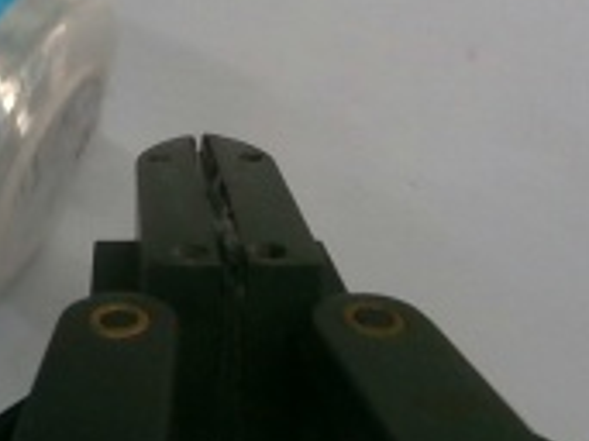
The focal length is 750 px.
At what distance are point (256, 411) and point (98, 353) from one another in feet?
0.073

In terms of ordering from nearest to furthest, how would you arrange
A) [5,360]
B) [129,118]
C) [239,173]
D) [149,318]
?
1. [149,318]
2. [239,173]
3. [5,360]
4. [129,118]

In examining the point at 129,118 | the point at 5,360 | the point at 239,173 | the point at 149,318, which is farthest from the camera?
the point at 129,118

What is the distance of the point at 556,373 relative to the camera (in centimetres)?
17.6

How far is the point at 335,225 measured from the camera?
0.172 metres

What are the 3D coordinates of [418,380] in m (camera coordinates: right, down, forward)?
(0.010, 0.013, 0.068)

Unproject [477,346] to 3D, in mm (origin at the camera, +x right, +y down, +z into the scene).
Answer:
(37, 26, 173)

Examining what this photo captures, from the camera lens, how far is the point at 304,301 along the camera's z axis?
0.081 m

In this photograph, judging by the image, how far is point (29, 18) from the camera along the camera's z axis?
0.352 ft

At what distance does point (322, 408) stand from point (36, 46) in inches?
2.65

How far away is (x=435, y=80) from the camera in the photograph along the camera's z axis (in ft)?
0.625

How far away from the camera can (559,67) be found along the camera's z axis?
0.200 m

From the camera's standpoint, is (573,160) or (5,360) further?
(573,160)

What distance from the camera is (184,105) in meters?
0.170

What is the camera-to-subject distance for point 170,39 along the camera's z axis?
175 mm

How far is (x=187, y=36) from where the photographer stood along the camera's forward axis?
0.579ft

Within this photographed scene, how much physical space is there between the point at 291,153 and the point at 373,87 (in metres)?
0.028

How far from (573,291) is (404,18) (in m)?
0.074

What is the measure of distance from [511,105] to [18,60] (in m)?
0.128

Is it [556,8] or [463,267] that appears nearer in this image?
[463,267]

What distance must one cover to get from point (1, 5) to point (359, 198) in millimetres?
95

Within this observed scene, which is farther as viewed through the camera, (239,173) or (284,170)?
(284,170)

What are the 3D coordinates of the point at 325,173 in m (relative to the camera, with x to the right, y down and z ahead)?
(0.006, -0.011, 0.175)
